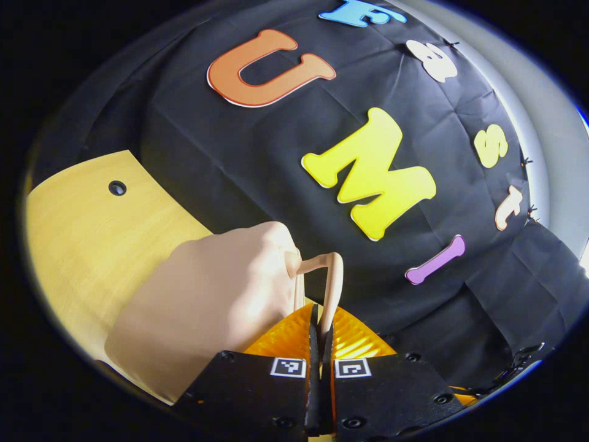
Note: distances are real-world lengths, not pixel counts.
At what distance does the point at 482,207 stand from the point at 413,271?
0.393 metres

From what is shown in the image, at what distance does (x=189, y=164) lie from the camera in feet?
1.434

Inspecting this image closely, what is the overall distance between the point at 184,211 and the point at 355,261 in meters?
0.531

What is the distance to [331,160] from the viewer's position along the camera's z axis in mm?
430

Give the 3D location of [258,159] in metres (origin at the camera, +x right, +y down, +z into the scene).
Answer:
(-0.090, -0.166, 0.440)

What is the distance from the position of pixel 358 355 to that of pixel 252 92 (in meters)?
0.527

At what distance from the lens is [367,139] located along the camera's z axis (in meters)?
0.404

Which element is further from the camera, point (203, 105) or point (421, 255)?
point (421, 255)

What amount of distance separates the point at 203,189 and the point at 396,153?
0.512 meters

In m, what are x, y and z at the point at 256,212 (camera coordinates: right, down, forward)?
(-0.103, -0.025, 0.513)

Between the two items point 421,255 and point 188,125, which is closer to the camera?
point 188,125

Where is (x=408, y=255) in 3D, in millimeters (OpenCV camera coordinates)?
(356, 127, 529)

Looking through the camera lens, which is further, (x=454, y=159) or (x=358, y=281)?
(x=358, y=281)

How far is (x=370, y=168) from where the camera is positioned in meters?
0.432

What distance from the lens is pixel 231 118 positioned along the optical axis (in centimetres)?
38.9

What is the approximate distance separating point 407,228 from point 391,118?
35.4 centimetres

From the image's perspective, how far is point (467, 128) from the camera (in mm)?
365

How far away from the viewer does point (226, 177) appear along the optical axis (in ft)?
1.511

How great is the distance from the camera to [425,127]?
0.379 meters

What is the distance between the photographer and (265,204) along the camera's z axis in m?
0.498

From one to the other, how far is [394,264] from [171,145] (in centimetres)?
76.7
